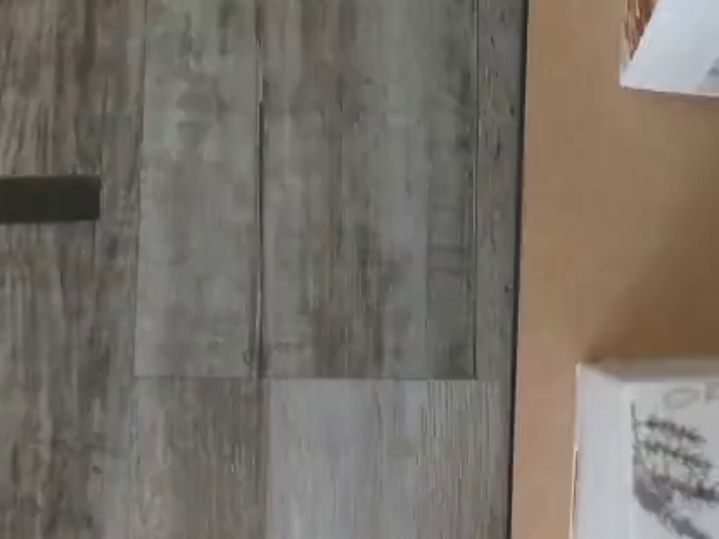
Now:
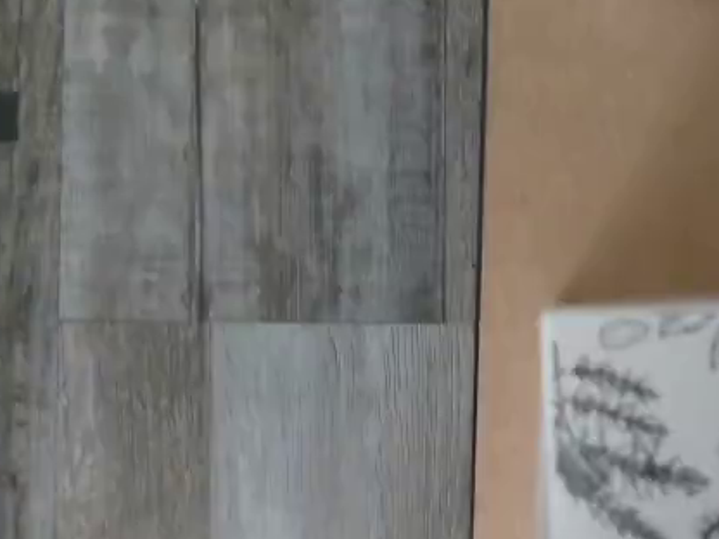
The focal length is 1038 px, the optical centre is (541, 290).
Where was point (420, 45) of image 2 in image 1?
[455, 138]
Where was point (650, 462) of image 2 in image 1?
[700, 486]
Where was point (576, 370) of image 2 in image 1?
[648, 423]
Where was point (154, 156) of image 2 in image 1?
[221, 233]
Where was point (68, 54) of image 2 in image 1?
[146, 144]
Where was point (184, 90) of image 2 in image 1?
[248, 176]
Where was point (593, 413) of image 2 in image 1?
[660, 453]
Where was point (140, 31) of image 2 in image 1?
[210, 125]
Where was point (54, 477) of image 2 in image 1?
[126, 517]
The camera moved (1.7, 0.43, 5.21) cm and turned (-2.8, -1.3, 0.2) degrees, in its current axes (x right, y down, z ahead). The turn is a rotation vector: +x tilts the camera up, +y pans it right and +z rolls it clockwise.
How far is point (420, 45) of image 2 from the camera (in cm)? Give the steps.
Match in image 1: (455, 138)
Lens distortion: small
Without the rotation = (455, 138) rotated by (2.8, 1.3, -0.2) degrees = (477, 86)
Shift in x = 477 - 420 = 57 px
Pixels from centre = 477 - 541 = -64 px
Depth = (focal length * move right - pixels from centre * move ahead) / shift = (1038 * 1.7 - (-64) * 5.21) / 57 = (1764.6 - (-333.44)) / 57 = 2098.04 / 57 = 36.8 cm
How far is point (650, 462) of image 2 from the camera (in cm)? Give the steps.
Match in image 1: (700, 486)
Lens distortion: small
Without the rotation = (700, 486) rotated by (2.8, 1.3, -0.2) degrees = (723, 434)
Shift in x = 723 - 650 = 73 px
Pixels from centre = 723 - 541 = 182 px
Depth = (focal length * move right - pixels from centre * move ahead) / shift = (1038 * 1.7 - 182 * 5.21) / 73 = (1764.6 - 948.22) / 73 = 816.38 / 73 = 11.2 cm
